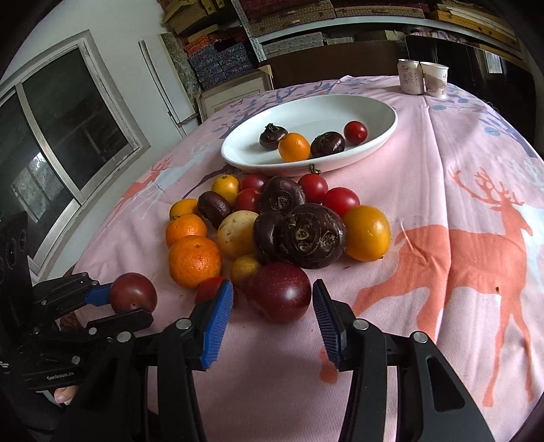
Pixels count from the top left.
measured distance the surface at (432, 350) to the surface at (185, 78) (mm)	1904
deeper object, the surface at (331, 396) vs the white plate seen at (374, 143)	white plate seen at (374, 143)
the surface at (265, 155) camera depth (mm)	282
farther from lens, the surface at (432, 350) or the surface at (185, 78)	surface at (185, 78)
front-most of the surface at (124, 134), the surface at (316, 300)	surface at (316, 300)
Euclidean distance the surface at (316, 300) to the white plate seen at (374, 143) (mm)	158
